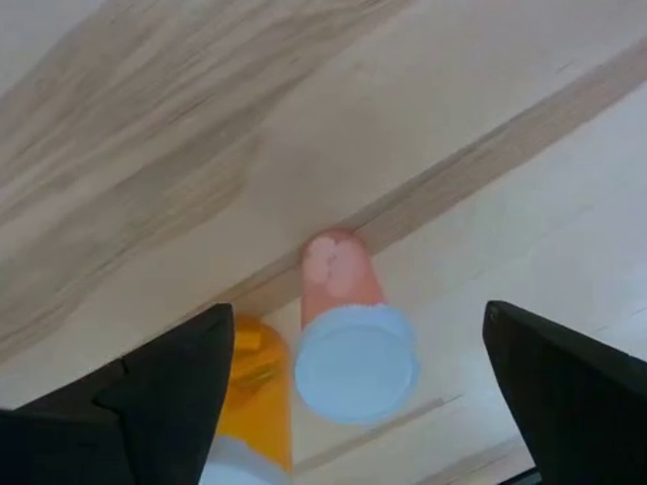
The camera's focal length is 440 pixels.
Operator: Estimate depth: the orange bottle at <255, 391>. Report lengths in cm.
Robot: 13.2 centimetres.
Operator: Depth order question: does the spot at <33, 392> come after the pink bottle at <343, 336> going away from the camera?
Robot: Yes.
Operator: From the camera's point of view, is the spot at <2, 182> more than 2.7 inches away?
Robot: Yes.
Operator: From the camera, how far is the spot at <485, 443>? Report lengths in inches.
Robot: 6.9 inches.
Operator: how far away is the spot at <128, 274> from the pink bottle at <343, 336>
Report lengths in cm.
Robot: 8.9 centimetres.
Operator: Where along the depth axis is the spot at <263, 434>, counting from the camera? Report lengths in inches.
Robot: 4.5 inches.
